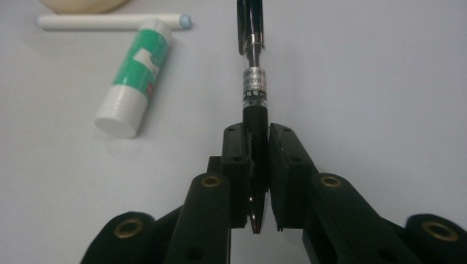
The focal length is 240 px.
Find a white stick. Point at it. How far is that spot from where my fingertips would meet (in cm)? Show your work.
Where the fingertips would meet: at (252, 145), depth ≈ 11.2 cm
White stick: at (52, 22), depth ≈ 22.0 cm
Forward = object depth - fingertip depth = 22.0 - 11.2 = 10.8 cm
Right of the fingertips ≈ -17.6 cm
Down from the fingertips ≈ -10.8 cm
Distance = √(forward² + right² + down²) = √(10.8² + (-17.6)² + (-10.8)²) = 23.3 cm
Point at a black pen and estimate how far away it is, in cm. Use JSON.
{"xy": [250, 91], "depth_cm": 11.0}
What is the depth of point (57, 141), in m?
0.163
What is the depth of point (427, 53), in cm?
18.4
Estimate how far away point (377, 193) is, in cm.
13.3
